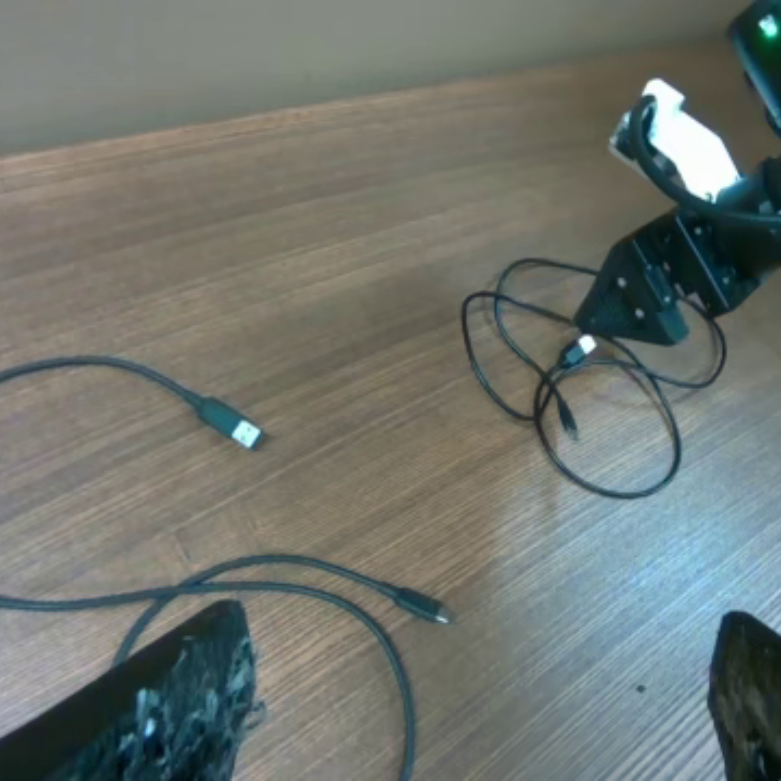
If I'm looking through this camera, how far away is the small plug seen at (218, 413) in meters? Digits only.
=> 0.394
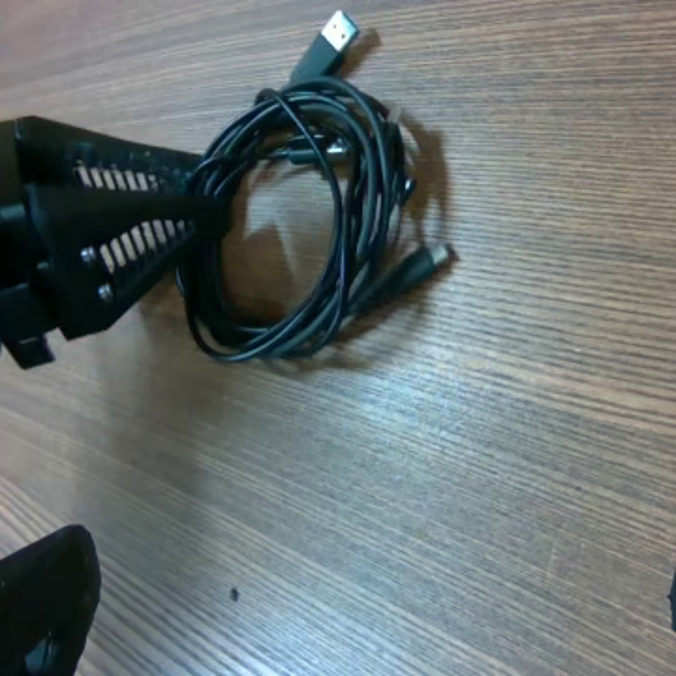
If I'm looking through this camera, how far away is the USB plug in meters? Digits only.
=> 0.270
